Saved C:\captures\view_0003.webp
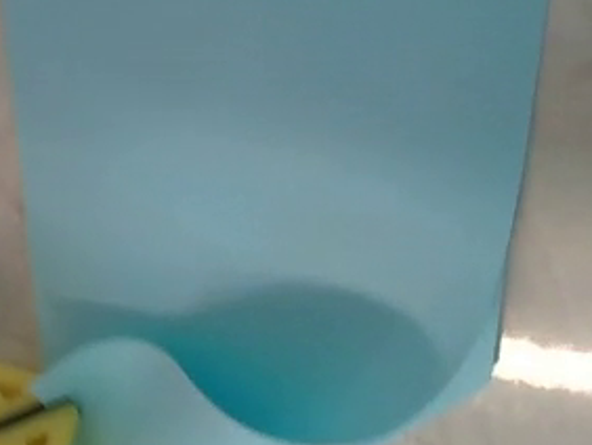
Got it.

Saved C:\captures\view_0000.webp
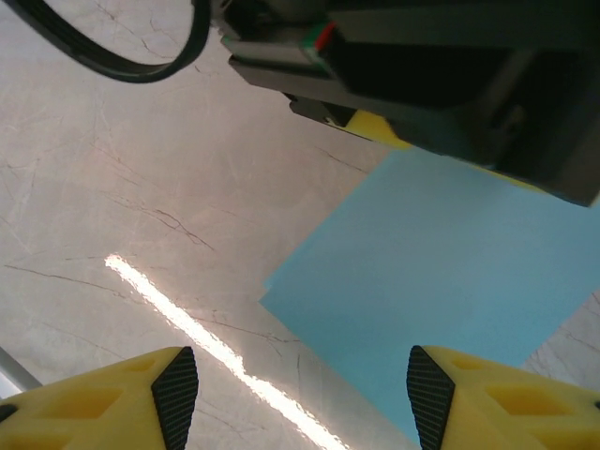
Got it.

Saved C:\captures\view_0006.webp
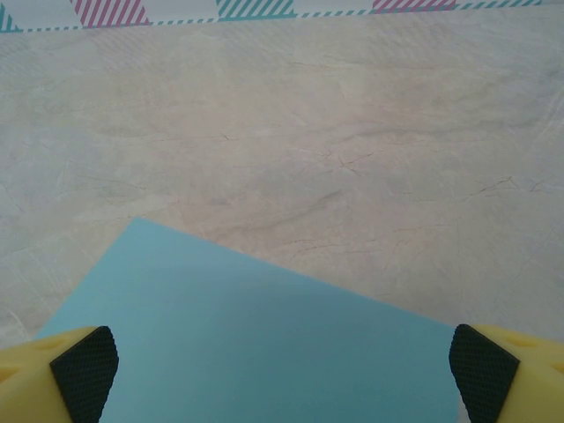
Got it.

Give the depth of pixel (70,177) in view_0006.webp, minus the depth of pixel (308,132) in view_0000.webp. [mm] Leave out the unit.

83

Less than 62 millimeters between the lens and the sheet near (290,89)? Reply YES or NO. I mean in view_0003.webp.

NO.

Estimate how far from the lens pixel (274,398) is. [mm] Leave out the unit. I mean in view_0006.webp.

146

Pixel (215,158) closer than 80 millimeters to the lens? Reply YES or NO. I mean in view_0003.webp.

NO.

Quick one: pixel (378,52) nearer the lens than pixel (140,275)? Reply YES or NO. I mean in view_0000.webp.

YES.

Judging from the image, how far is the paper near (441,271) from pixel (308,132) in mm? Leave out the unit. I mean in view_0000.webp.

80

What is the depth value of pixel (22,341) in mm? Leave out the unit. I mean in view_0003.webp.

182

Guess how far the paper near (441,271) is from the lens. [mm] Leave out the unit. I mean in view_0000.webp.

149

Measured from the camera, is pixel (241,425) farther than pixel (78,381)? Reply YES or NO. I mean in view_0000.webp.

YES.

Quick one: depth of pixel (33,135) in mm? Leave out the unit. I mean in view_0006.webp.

278

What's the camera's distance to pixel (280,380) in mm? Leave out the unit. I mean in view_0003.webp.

157

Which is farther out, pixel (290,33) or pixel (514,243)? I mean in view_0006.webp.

pixel (290,33)

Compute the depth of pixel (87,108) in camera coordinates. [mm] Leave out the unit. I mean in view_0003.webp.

154

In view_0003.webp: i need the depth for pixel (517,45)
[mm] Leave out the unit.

123

